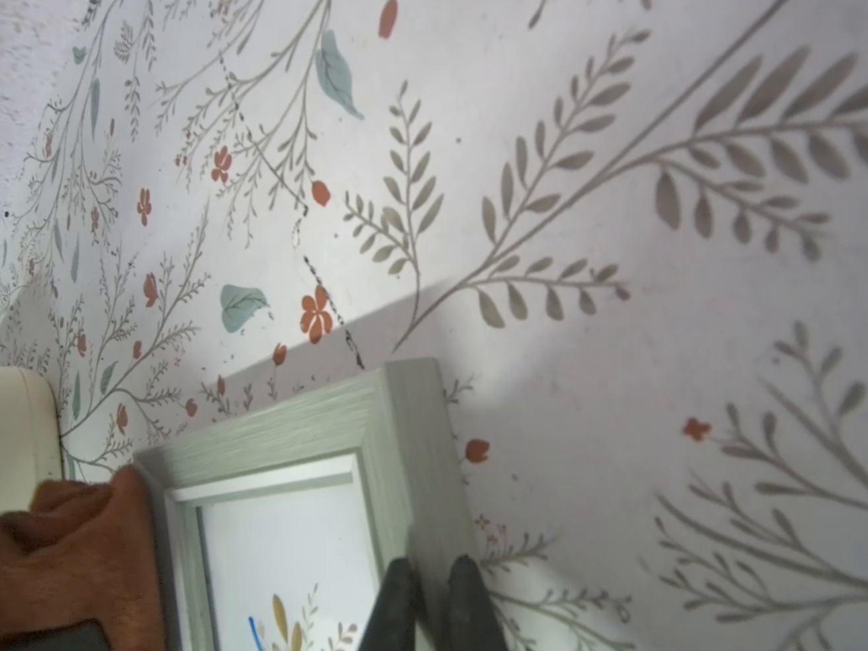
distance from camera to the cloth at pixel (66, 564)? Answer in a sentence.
The cloth at pixel (66, 564) appears at a camera distance of 0.140 meters.

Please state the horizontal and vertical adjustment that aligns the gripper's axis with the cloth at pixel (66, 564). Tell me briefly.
Go 0.117 meters left and 0.036 meters down.

